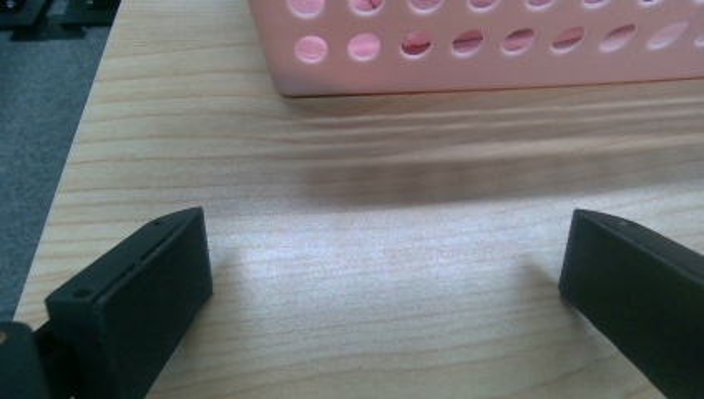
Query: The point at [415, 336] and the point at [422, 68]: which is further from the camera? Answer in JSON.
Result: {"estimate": "point at [422, 68]"}
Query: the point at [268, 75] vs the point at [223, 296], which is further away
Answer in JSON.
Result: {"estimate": "point at [268, 75]"}
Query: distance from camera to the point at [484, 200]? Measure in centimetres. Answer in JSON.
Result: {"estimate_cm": 11.3}
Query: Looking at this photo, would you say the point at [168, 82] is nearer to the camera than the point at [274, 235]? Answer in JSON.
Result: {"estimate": false}
